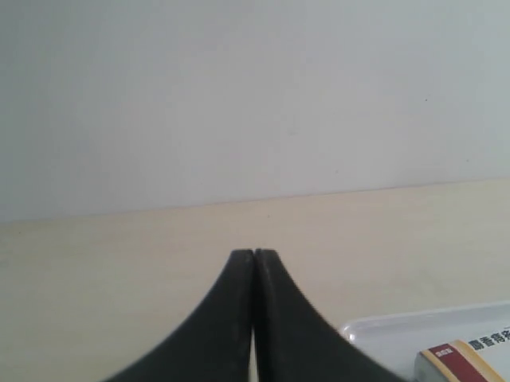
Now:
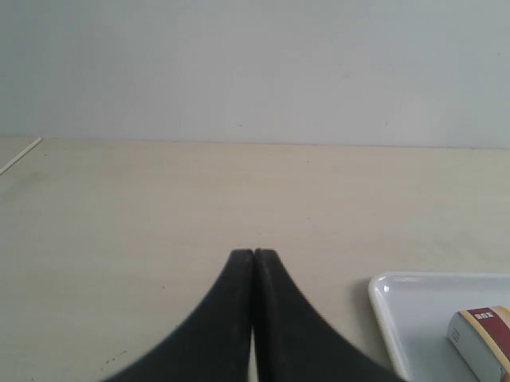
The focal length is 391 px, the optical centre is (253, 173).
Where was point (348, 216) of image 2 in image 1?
[310, 266]
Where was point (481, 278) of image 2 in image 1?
[441, 312]
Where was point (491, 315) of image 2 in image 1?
[450, 351]
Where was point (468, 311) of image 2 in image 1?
[430, 350]
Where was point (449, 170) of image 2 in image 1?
[398, 209]
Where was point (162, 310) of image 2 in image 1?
out of view
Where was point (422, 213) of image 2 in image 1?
[379, 254]
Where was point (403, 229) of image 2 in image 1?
[363, 273]
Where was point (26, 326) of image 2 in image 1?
out of view
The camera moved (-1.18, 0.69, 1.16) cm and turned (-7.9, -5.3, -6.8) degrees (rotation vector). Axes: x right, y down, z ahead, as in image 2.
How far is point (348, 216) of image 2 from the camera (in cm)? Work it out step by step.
Same point in image 1: (310, 266)
Lens distortion: small
With the camera's turn undone = (310, 266) rotated by (7.9, 5.3, 6.8) degrees = (337, 220)
Parallax in x = 337 - 348 = -11 px
Pixels from centre = 337 - 253 = 84 px
Depth = (focal length * move right - pixels from centre * move ahead) / parallax = (391 * (-1.18) - 84 * 1.16) / (-11) = (-461.38 - 97.44) / (-11) = -558.82 / (-11) = 50.8 cm
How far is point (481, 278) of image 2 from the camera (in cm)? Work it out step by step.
Same point in image 1: (441, 312)
Lens distortion: small
With the camera's turn undone = (441, 312) rotated by (7.9, 5.3, 6.8) degrees = (463, 282)
Parallax in x = 463 - 481 = -18 px
Pixels from centre = 463 - 253 = 210 px
Depth = (focal length * move right - pixels from centre * move ahead) / parallax = (391 * (-1.18) - 210 * 1.16) / (-18) = (-461.38 - 243.6) / (-18) = -704.98 / (-18) = 39.2 cm
